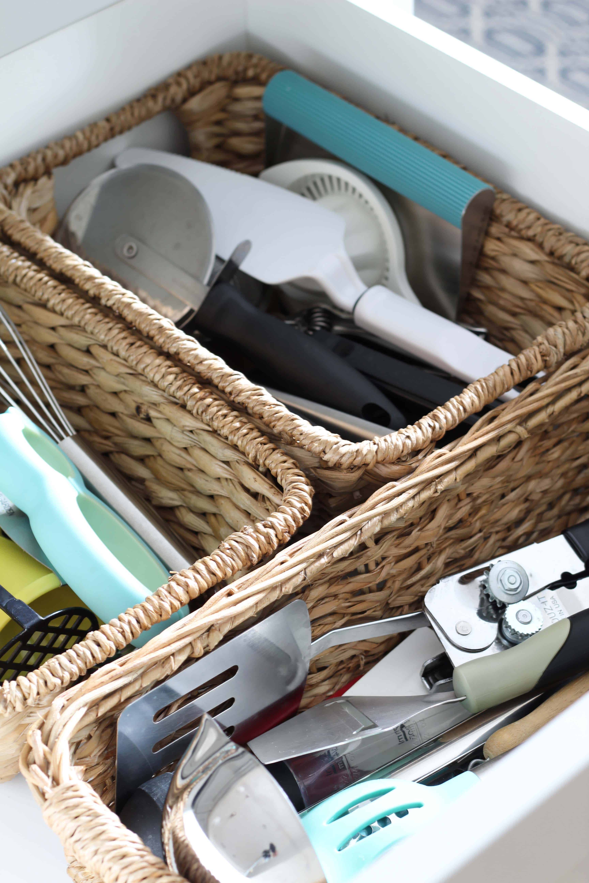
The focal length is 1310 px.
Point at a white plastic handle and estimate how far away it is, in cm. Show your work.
Position in the image: (428, 335)
Opposite edges: (358, 301), (516, 393)
Size in pixels = √((516 - 358)² + (393 - 301)²) = 183 px
Actual size ≈ 9.8 cm
Depth = focal length × actual size / size in pixels = 1310 × 9.8 / 183 = 70.2 cm
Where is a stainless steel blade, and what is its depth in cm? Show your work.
Position in the image: (358, 724)
Opposite edges: (248, 743), (462, 706)
Size in pixels = √((462 - 248)² + (743 - 706)²) = 217 px
Actual size ≈ 9.7 cm
Depth = focal length × actual size / size in pixels = 1310 × 9.7 / 217 = 58.6 cm
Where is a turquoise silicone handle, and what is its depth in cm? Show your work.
Position in the image: (371, 145)
Opposite edges: (268, 85), (468, 201)
Size in pixels = √((468 - 268)² + (201 - 85)²) = 231 px
Actual size ≈ 13.1 cm
Depth = focal length × actual size / size in pixels = 1310 × 13.1 / 231 = 74.3 cm
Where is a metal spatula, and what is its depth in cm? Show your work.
Position in the image: (230, 690)
Opposite edges: (116, 756), (418, 613)
Size in pixels = √((418 - 116)² + (756 - 613)²) = 334 px
Actual size ≈ 14.5 cm
Depth = focal length × actual size / size in pixels = 1310 × 14.5 / 334 = 56.9 cm
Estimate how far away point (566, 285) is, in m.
0.712
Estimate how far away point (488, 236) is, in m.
0.741
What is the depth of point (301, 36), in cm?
78.7
